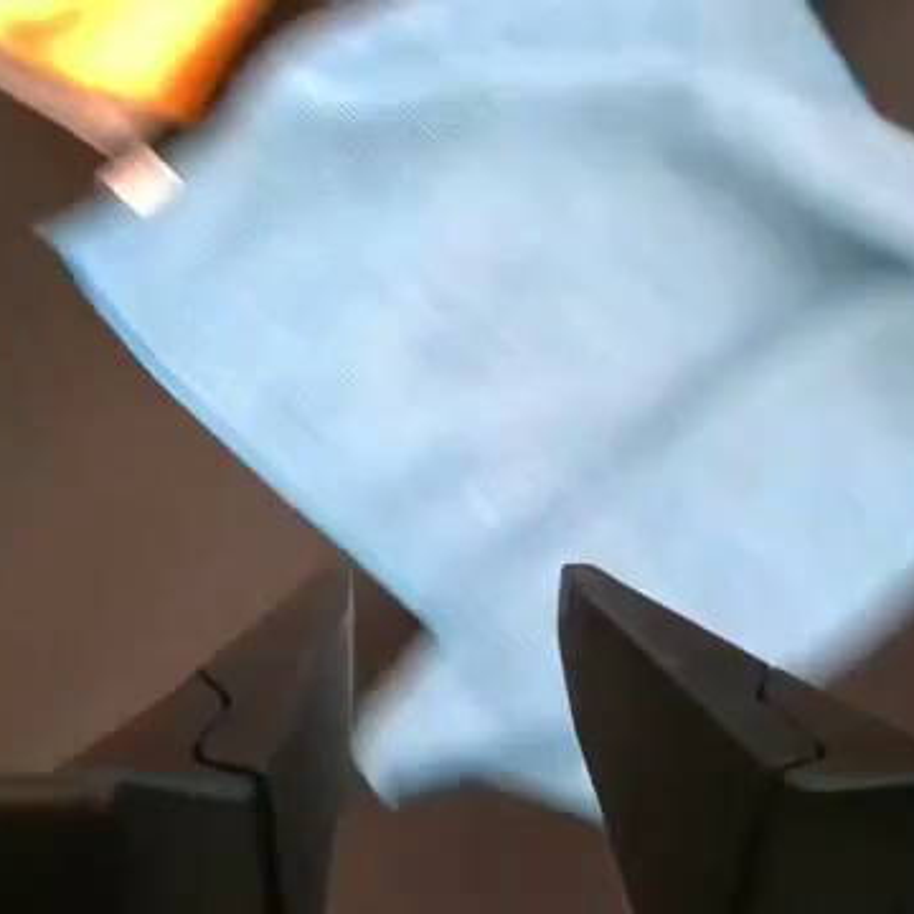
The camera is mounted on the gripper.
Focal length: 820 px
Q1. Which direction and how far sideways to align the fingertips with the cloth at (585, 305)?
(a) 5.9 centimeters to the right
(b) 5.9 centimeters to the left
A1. (a) 5.9 centimeters to the right

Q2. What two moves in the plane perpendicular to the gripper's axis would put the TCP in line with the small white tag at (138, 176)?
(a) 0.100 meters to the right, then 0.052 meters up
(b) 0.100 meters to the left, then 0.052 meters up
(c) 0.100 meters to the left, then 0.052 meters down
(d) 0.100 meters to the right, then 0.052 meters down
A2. (b) 0.100 meters to the left, then 0.052 meters up

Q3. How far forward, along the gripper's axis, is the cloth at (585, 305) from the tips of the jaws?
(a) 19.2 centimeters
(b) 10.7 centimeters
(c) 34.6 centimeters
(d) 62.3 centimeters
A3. (a) 19.2 centimeters

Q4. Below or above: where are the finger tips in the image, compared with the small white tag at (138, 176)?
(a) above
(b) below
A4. (b) below

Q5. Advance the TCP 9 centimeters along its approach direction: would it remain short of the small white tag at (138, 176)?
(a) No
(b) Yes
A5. (b) Yes

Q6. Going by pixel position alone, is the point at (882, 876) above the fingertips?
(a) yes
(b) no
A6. (b) no

